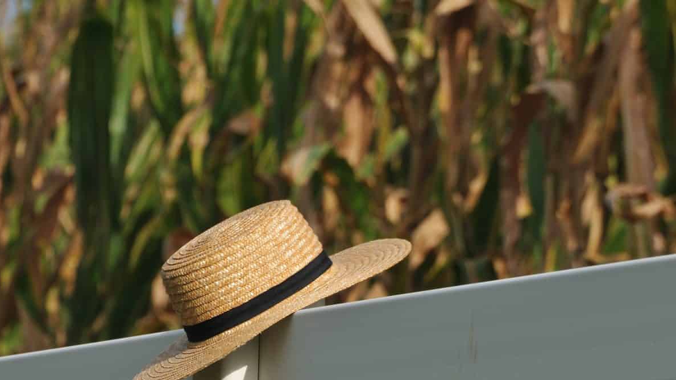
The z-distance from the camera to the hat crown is 2.0 meters.
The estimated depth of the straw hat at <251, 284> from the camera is 1.9 meters.
